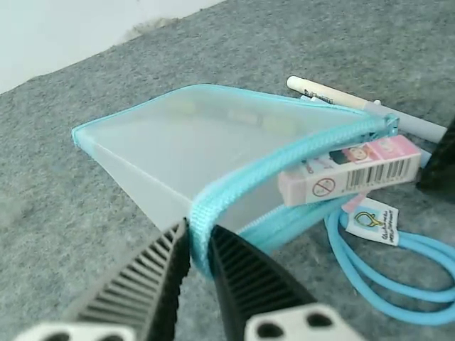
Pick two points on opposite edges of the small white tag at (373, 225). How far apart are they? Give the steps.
Physical size ≈ 2.3 cm
Edges: (370, 239), (380, 202)
Apparent size = √((380 - 370)² + (239 - 202)²) = 38 px
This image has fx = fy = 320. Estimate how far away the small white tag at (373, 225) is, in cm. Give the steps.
Depth = focal length × physical size / apparent size = 320 × 2.3 / 38 = 19.4 cm
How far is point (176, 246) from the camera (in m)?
0.106
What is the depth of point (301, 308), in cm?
7.7
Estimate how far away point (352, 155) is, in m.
0.135
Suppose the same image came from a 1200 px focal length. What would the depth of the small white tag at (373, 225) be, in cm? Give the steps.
Depth = focal length × physical size / apparent size = 1200 × 2.3 / 38 = 72.6 cm
